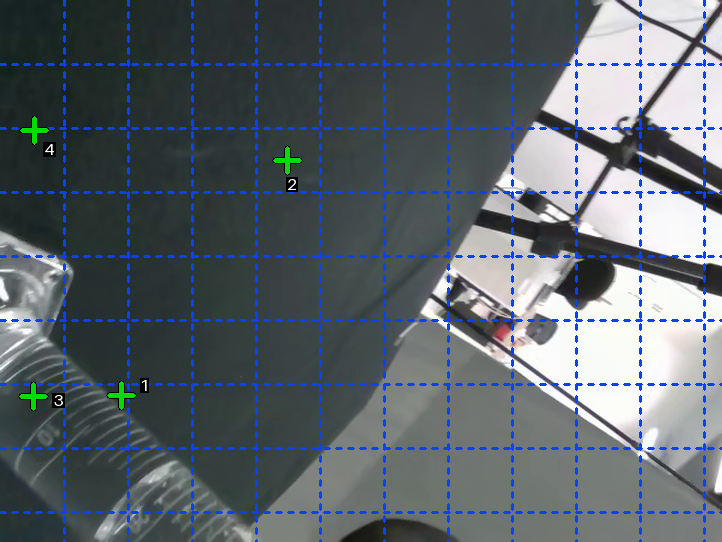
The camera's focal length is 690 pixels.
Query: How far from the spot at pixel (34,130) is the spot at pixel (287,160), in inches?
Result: The distance separating the spot at pixel (287,160) and the spot at pixel (34,130) is roughly 5 inches.
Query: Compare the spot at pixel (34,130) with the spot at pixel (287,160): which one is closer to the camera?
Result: Of the spot at pixel (34,130) and the spot at pixel (287,160), nearest the camera position is the spot at pixel (34,130).
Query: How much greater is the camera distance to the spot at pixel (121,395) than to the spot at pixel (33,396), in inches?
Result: From the viewpoint, the spot at pixel (121,395) is farther than the spot at pixel (33,396) by approximately 5 inches.
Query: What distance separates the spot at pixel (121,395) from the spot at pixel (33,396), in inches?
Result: The spot at pixel (33,396) lies at a distance from the spot at pixel (121,395) of about 5 inches.
